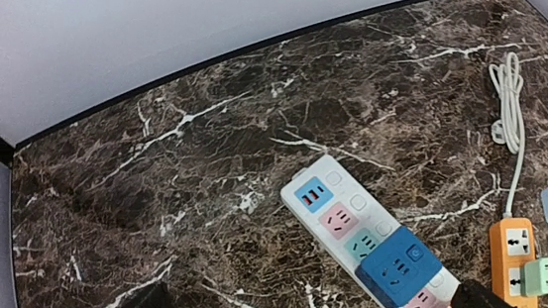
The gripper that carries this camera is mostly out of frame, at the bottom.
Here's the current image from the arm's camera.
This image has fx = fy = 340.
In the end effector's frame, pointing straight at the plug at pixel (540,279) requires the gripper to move down.
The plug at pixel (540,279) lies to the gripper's right.
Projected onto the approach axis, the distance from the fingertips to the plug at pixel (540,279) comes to 126 millimetres.
